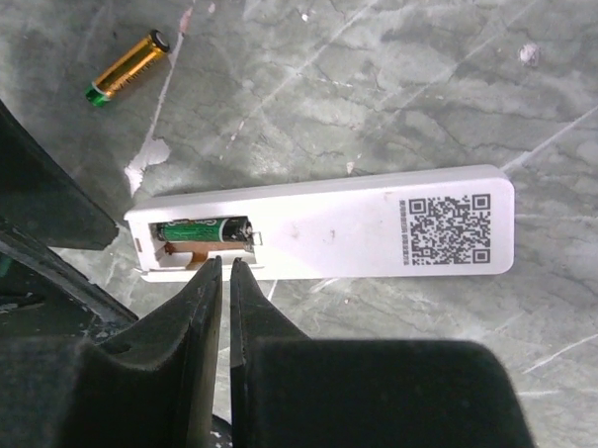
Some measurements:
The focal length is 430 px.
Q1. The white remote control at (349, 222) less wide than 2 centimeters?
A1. no

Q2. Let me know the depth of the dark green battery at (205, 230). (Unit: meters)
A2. I'd say 0.176 meters.

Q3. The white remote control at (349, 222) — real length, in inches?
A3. I'd guess 5.8 inches.

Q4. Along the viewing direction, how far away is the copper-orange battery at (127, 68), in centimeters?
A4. 17.4 centimeters.

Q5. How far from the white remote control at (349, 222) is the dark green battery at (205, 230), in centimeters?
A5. Just about 5.8 centimeters.

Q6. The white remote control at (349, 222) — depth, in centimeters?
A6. The camera is 15.6 centimeters from the white remote control at (349, 222).

